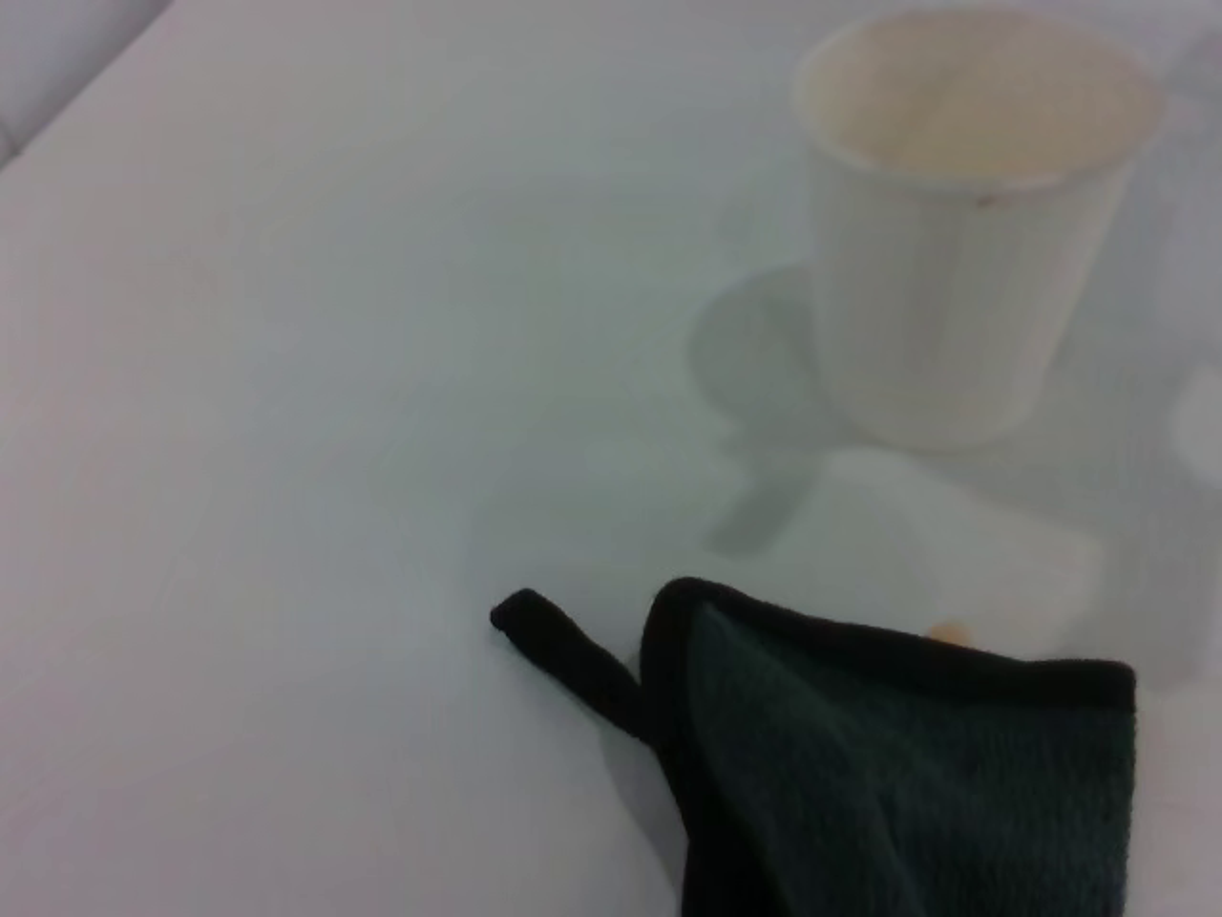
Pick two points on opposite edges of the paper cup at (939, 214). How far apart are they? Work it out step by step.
Actual span ~ 6.7 cm
Opposite edges: (805, 155), (1084, 279)
Span in pixels = sqrt((1084 - 805)**2 + (279 - 155)**2) = 305 px
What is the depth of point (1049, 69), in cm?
25.2
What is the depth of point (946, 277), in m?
0.233
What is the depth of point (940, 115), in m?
0.268
